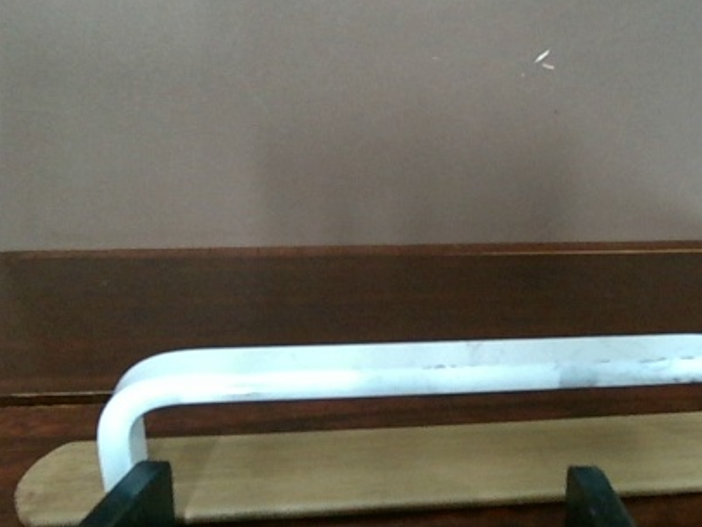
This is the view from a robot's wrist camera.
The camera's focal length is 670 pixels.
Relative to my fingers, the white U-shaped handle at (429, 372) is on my right.
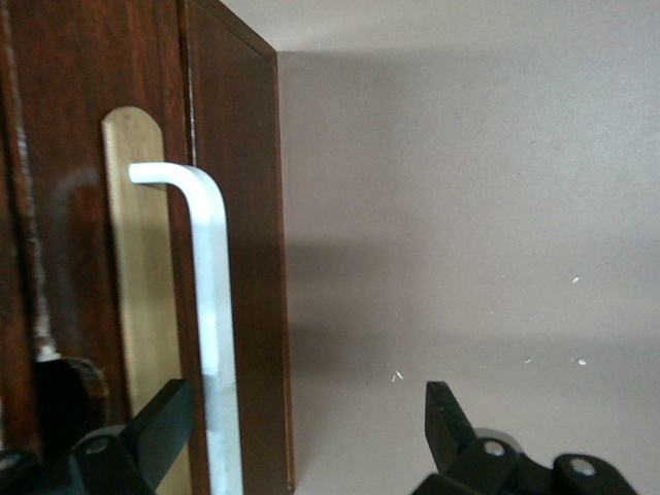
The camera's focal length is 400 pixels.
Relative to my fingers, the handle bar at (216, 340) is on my left.
